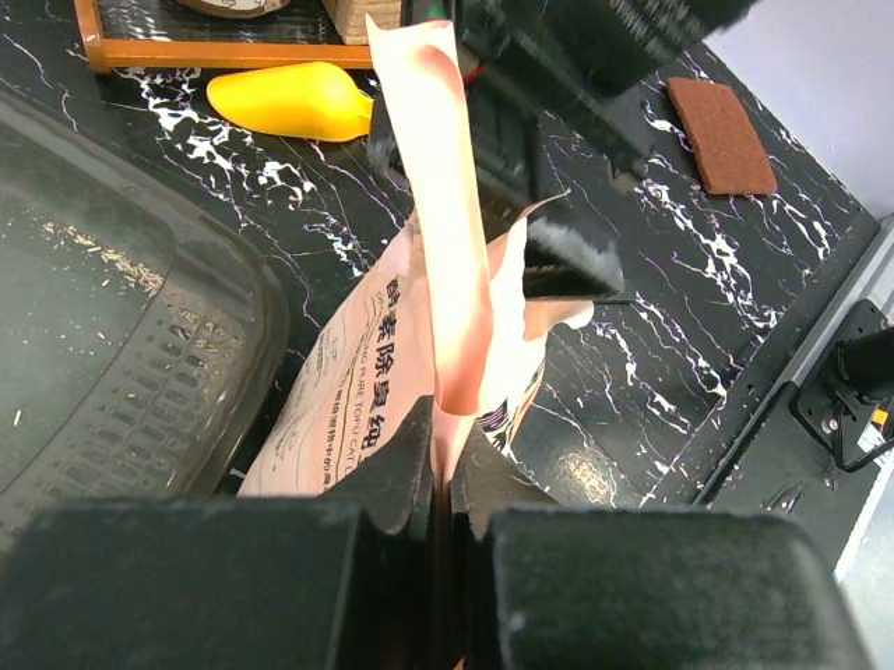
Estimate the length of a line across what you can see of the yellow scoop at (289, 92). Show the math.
Real span ≈ 5.4 cm
Edge pixels: (285, 135), (293, 64)
Span in the image = √((293 − 285)² + (135 − 64)²) = 71 px
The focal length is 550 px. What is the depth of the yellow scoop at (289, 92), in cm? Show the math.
Distance from the camera = focal length × real span / span in the image = 550 × 5.4 / 71 = 41.8 cm
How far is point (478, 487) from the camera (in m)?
0.09
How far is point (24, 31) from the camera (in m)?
0.40
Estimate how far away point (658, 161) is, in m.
0.57
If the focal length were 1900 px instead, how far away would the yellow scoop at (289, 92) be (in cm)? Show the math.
Distance from the camera = focal length × real span / span in the image = 1900 × 5.4 / 71 = 144.5 cm
